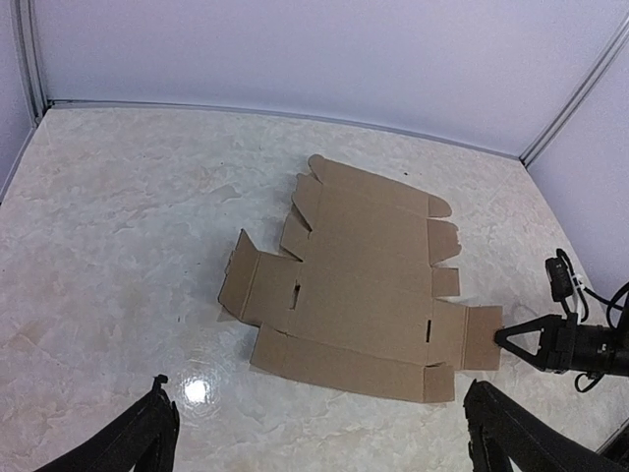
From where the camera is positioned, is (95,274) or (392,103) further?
(392,103)

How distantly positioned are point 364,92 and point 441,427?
58.2 cm

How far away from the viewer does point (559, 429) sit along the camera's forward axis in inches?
15.08

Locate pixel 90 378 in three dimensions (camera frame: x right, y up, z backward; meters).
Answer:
(-0.223, -0.140, -0.275)

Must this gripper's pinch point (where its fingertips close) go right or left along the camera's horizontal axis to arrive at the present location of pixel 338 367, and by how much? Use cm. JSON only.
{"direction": "right", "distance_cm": 2.4}

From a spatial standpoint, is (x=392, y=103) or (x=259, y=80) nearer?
(x=259, y=80)

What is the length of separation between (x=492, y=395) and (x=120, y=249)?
40.1cm

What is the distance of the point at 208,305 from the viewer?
364mm

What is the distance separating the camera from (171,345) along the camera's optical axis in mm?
324

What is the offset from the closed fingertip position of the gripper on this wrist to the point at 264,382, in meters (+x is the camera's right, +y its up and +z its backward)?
(-0.053, -0.098, -0.239)

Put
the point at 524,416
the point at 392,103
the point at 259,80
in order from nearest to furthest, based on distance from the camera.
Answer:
1. the point at 524,416
2. the point at 259,80
3. the point at 392,103

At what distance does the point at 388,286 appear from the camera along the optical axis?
0.45m

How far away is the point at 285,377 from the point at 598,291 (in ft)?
2.60

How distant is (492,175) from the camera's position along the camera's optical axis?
724mm

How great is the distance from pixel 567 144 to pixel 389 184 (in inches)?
24.11

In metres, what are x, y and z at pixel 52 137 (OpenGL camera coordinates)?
(-0.417, 0.157, -0.425)

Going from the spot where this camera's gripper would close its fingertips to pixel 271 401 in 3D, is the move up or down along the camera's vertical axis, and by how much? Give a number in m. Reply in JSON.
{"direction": "down", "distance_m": 0.116}

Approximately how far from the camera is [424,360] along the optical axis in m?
0.40

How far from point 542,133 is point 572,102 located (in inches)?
5.19

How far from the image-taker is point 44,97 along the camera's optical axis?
461mm

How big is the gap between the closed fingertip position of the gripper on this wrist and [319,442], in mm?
267

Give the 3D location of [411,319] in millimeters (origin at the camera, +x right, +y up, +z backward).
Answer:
(124, -107, -430)

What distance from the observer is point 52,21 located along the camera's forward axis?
1.192ft

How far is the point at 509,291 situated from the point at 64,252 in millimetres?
656

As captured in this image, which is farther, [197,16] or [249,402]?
[197,16]

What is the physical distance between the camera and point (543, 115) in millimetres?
743

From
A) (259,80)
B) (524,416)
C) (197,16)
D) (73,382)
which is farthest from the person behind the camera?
(259,80)
